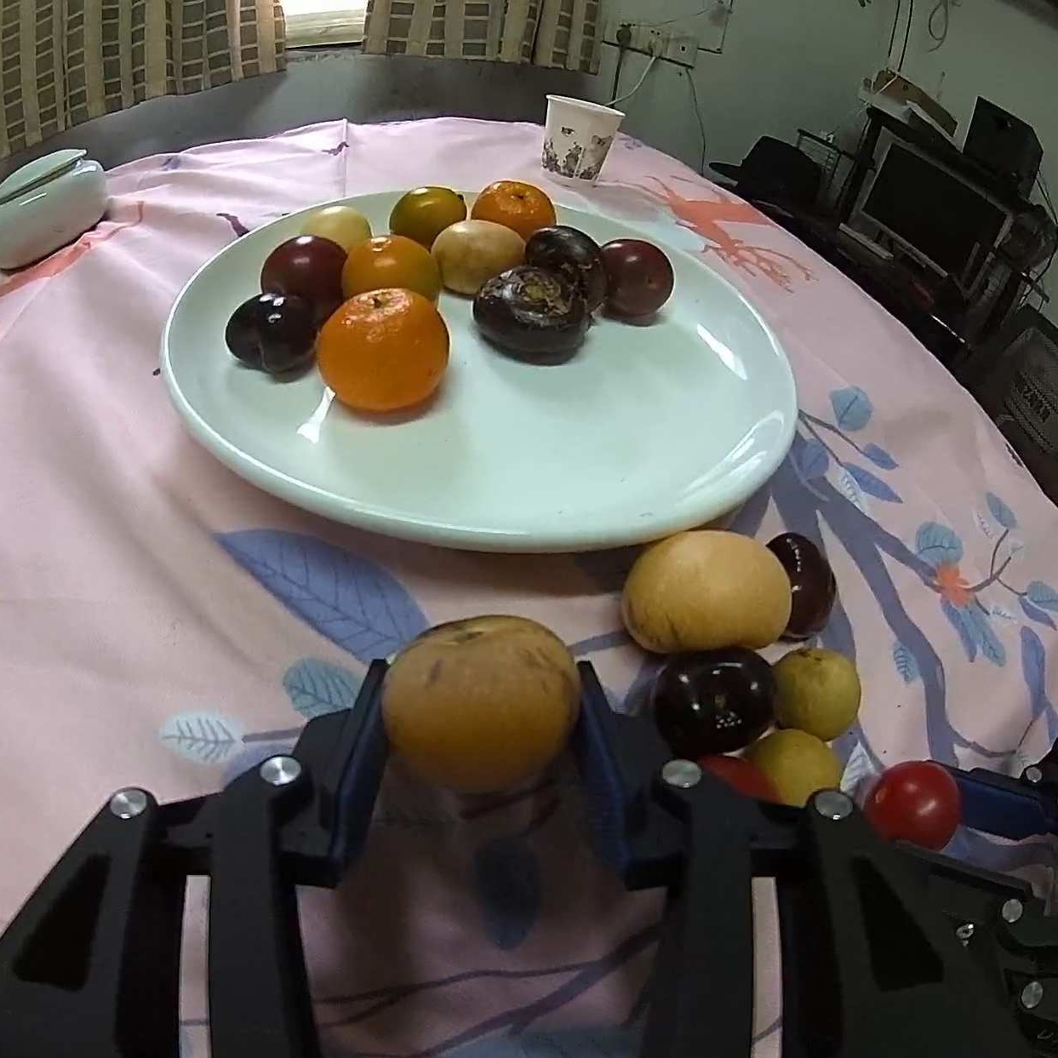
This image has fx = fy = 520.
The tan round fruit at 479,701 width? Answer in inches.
1.5 in
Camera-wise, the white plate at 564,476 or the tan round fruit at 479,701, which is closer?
the tan round fruit
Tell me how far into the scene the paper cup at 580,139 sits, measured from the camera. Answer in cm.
35.1 cm
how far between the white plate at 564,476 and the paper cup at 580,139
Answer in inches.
15.0 in
